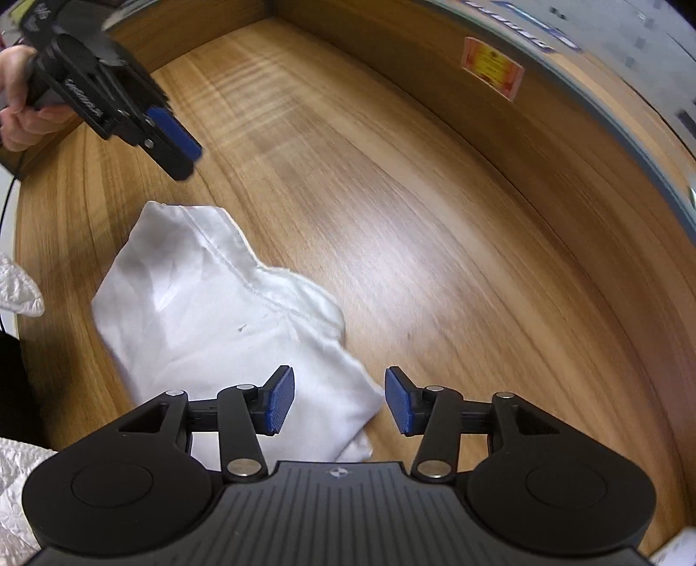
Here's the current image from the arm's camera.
Any idea how far pixel column 440, row 72 is from pixel column 281, row 118? (in cm)
=> 19.5 centimetres
What distance is pixel column 576, row 128 from the camera at? (in cm)
=> 19.5 centimetres
How far into the scene is pixel column 215, row 97, counting from the camera? (in cm)
=> 36.5 centimetres
